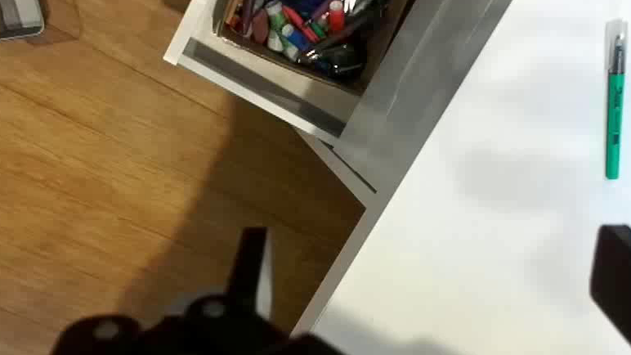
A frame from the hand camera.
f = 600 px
What's farther from the viewpoint: pixel (391, 24) or pixel (43, 218)? Answer in a sentence. -> The more distant is pixel (43, 218).
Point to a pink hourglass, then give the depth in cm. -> I don't see any pink hourglass in this image.
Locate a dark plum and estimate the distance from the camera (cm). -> I can't find the dark plum in this picture.
